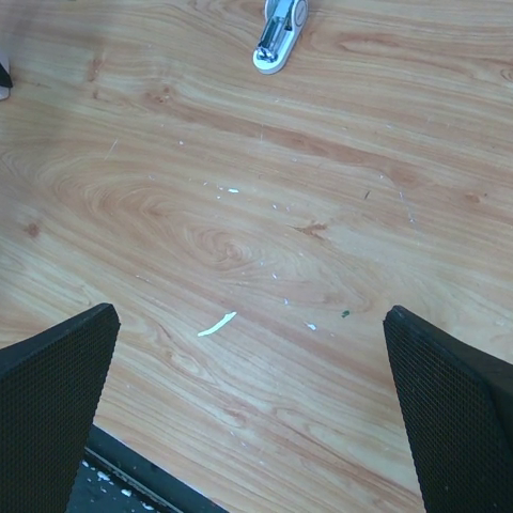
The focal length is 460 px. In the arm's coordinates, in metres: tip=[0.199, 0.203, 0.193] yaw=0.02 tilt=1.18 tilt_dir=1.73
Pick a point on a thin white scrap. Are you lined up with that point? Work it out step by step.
Thin white scrap: at (229, 315)
Where the gripper would land, going straight down: (341, 355)
Gap right in the image ≈ -0.082 m
Gap up in the image ≈ 0.031 m
Image right, in the arm's axes = (cos(yaw), sin(yaw)) = (cos(0.02), sin(0.02)) = (1.000, 0.020)
Image up, in the arm's axes = (-sin(yaw), cos(yaw)) = (-0.020, 1.000)
Move = gap right × image right + gap up × image up = -0.082 × (1.000, 0.020) + 0.031 × (-0.020, 1.000) = (-0.083, 0.029) m
New position = tip + move = (0.199, 0.203) + (-0.083, 0.029) = (0.116, 0.232) m
Distance to move = √((-0.083)² + 0.029²) = 0.088 m
Lined up (within 0.02 m)? 0.088 ≥ 0.02, so no
